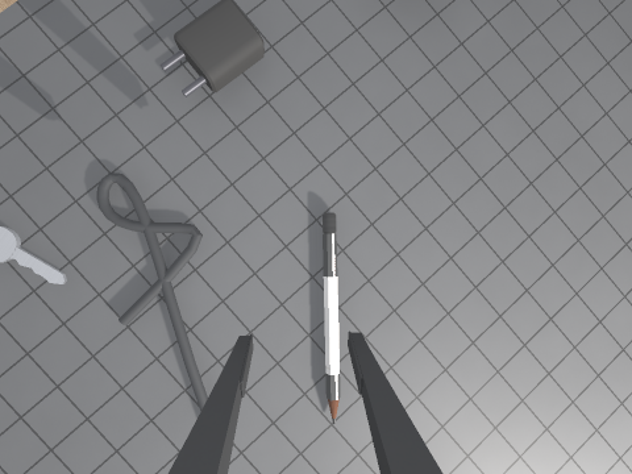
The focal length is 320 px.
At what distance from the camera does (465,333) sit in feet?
0.691

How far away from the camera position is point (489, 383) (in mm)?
212

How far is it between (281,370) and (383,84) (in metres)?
0.192

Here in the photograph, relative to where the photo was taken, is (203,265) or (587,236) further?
(587,236)

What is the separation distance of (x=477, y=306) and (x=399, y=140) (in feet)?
0.390

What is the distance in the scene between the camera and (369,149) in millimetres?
206

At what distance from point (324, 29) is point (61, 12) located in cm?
15.9

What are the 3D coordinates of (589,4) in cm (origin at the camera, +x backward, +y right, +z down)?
(-23.1, 19.0, -16.2)

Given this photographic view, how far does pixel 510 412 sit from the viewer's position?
213 millimetres

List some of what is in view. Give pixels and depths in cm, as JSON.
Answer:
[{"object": "pencil", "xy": [331, 312], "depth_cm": 19.1}, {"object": "key", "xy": [11, 249], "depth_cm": 17.2}, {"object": "charger", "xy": [217, 46], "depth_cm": 17.6}]

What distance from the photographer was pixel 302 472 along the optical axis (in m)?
0.194

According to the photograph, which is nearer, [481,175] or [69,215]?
[69,215]

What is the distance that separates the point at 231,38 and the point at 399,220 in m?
0.146

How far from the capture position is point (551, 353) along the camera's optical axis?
0.218m

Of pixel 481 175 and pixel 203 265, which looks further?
pixel 481 175

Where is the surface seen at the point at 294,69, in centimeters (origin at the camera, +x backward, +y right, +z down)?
(-20.1, -1.4, -10.7)

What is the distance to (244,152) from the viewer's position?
19.5 cm

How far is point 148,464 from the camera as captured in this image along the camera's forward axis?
0.182 m
